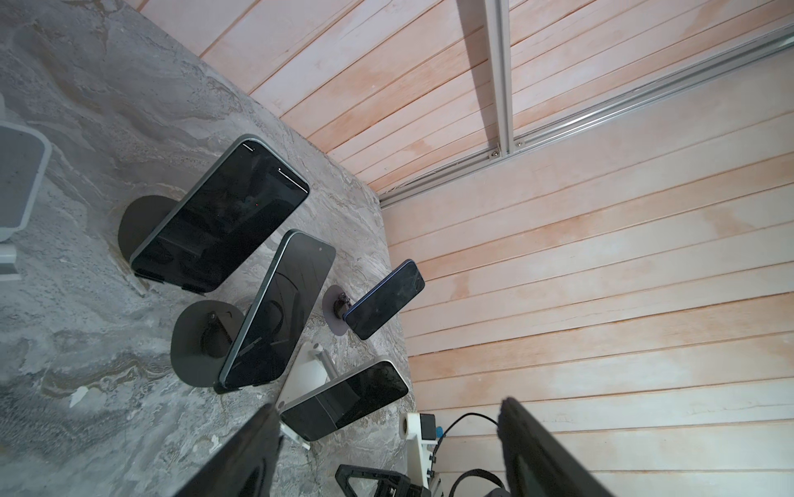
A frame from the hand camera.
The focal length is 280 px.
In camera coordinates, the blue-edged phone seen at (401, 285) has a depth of 47.4 centimetres.
